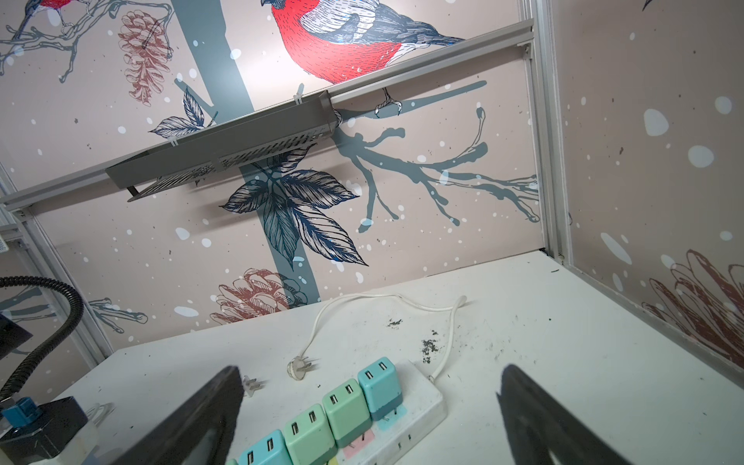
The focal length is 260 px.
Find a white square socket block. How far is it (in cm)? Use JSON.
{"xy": [399, 433], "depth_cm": 27.2}
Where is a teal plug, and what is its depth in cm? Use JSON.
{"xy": [308, 436], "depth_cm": 24.7}
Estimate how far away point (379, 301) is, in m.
0.567
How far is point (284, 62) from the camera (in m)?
0.549
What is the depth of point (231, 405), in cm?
8.8
